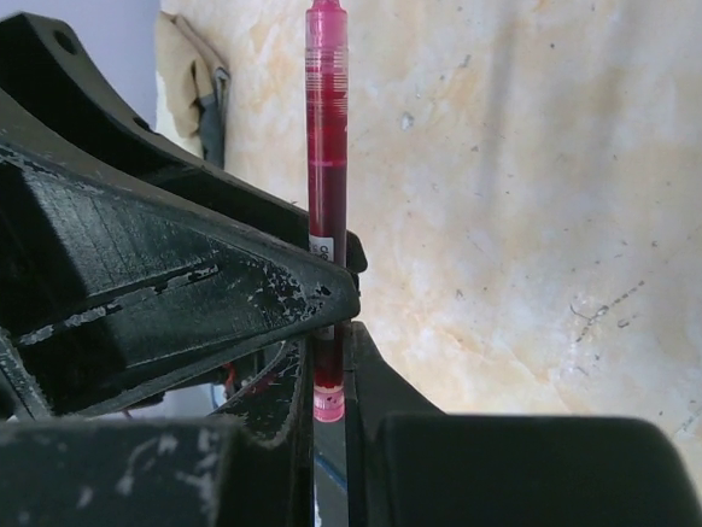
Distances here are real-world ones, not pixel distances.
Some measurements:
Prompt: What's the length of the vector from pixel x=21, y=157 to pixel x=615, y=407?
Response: 19 cm

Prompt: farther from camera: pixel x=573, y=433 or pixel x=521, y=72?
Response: pixel x=521, y=72

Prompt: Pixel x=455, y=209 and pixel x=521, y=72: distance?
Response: 6 cm

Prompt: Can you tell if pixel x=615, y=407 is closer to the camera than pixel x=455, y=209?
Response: yes

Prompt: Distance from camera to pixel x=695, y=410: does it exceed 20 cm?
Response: no

